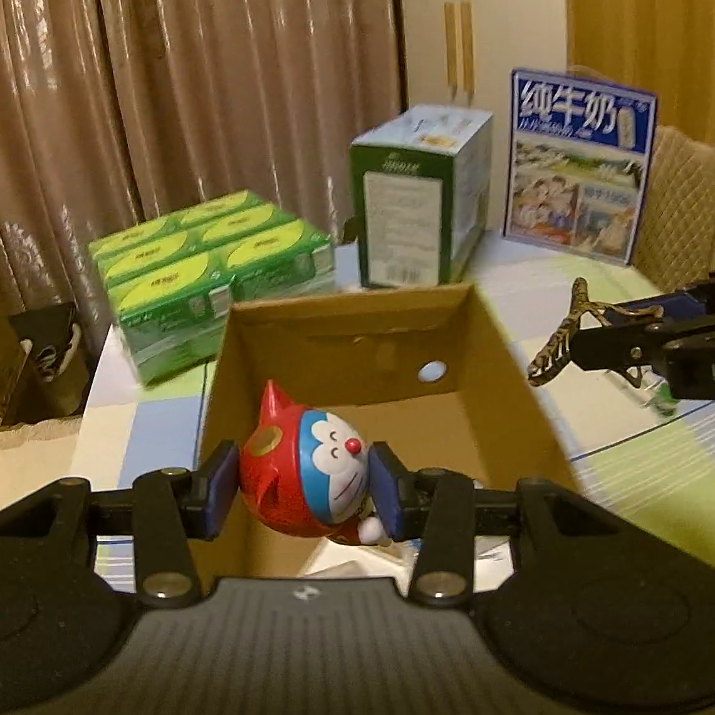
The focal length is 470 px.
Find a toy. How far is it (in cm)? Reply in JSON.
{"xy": [302, 465], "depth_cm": 13.3}
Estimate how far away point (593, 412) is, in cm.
41.1
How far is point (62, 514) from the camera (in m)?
0.077
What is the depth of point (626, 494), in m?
0.330
